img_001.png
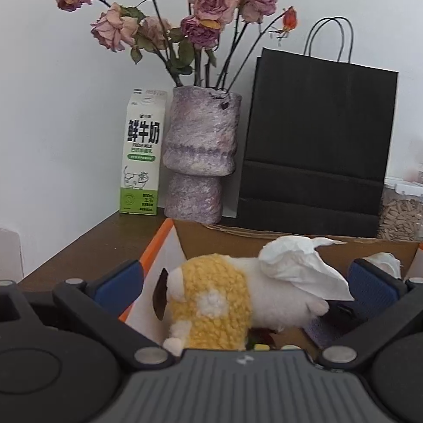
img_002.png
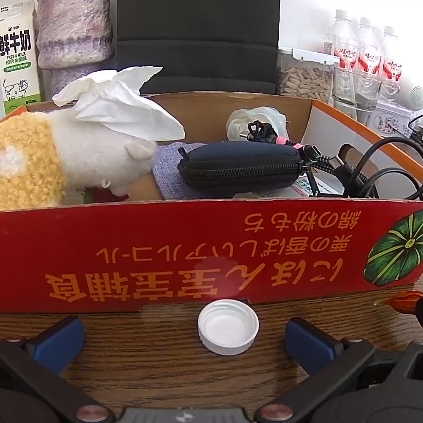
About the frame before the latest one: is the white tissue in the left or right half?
right
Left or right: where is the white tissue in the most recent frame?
left
